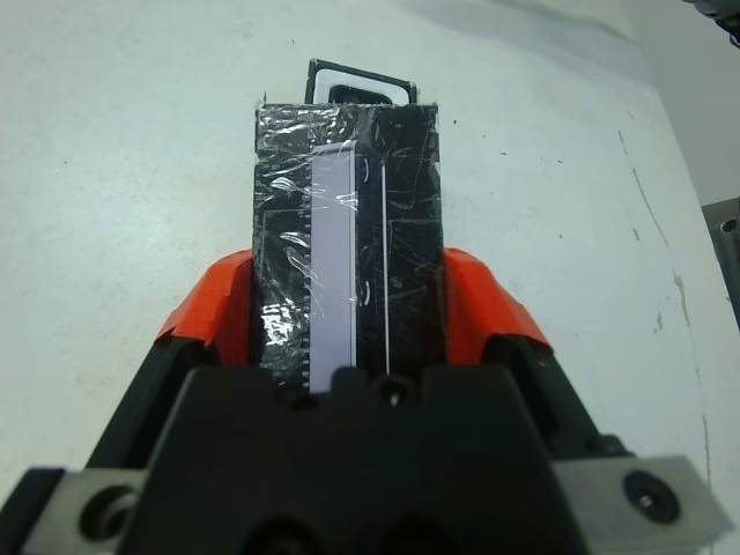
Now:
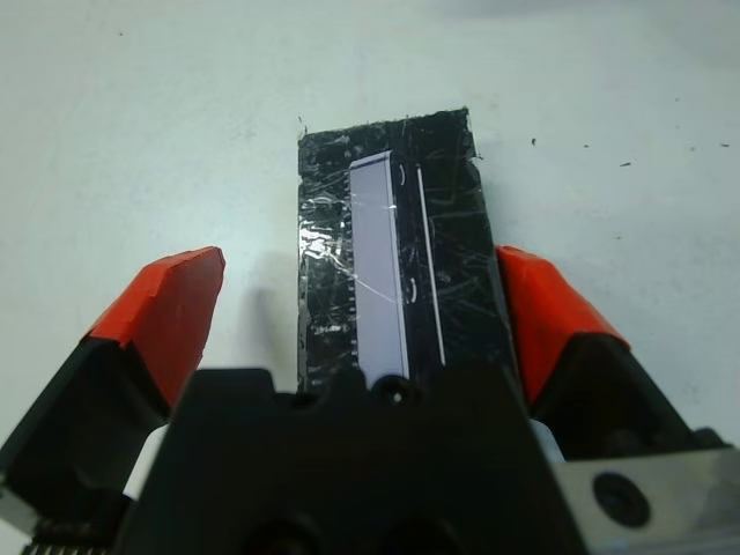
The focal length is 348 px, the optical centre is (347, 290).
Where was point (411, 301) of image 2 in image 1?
moved
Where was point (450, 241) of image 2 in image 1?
moved
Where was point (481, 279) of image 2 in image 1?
moved
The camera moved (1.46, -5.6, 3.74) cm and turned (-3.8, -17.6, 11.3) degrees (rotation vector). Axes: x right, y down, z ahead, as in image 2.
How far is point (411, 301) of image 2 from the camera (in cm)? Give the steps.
Match in image 1: it moved, so can't triangulate
Depth by eye ≈ 10.2 cm
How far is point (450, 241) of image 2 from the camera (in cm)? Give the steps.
Match in image 1: it moved, so can't triangulate
Depth by eye ≈ 10.4 cm
